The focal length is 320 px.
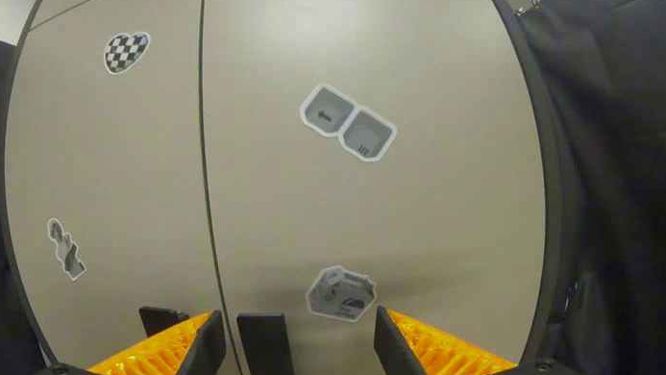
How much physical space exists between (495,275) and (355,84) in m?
0.188

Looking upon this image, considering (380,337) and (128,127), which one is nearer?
(380,337)

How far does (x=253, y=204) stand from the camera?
0.650 feet

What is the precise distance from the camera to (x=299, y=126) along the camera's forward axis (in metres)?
0.199

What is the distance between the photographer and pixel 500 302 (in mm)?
204

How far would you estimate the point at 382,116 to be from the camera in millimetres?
200

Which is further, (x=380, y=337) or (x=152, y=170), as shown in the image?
(x=152, y=170)

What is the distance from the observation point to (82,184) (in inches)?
7.80

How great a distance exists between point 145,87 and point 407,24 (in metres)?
0.210

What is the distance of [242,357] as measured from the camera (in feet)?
0.643

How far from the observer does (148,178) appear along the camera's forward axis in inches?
7.81

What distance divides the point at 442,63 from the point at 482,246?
152 mm

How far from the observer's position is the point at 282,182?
0.199m

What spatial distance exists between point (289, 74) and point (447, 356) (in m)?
0.206

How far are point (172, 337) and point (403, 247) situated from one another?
152 millimetres

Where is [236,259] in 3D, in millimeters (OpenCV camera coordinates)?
(-65, 56, 199)

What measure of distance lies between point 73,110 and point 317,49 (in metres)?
0.224

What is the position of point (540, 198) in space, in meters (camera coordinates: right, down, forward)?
(0.163, 0.010, 0.203)

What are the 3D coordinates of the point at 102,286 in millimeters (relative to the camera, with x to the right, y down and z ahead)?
(-193, 97, 197)

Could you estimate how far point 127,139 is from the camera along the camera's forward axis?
198 millimetres
